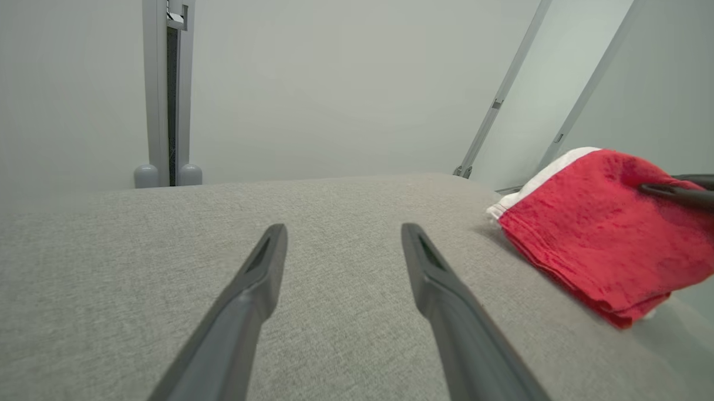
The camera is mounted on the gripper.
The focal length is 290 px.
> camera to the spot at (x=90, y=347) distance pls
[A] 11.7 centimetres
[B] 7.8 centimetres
A
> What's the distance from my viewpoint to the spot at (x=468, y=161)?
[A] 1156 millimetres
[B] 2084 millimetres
A
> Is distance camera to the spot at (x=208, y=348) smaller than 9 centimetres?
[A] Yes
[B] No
A
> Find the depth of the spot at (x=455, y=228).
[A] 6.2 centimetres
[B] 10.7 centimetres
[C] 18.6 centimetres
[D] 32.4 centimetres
D
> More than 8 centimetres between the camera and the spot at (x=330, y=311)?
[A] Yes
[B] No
A
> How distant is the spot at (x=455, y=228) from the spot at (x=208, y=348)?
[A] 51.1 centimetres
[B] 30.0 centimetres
B
